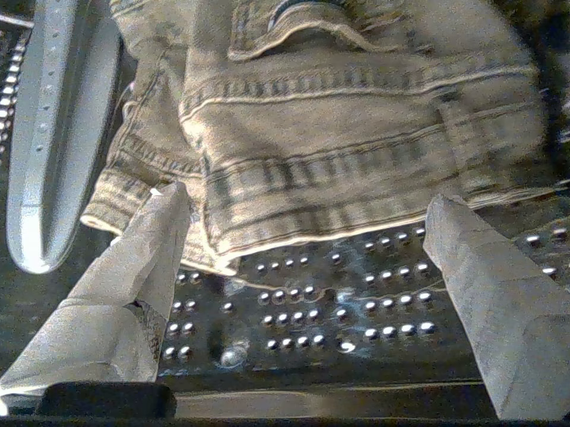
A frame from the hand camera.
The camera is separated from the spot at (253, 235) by 17.0 centimetres.
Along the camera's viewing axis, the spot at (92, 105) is 30.8 centimetres out.
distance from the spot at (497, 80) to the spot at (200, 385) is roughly 23.4 centimetres
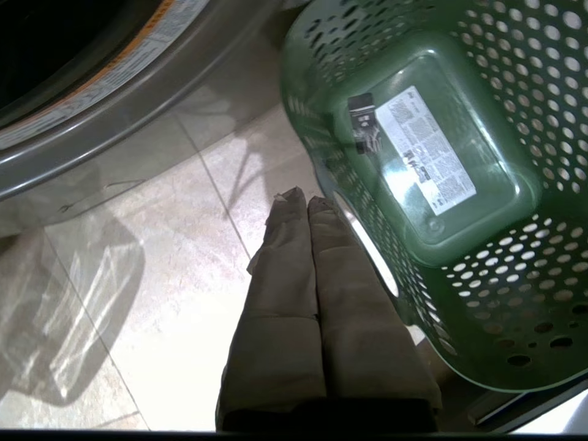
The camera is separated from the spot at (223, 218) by 67.3 centimetres.
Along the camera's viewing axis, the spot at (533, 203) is 59.4 centimetres out.
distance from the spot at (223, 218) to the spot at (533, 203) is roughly 47.2 centimetres
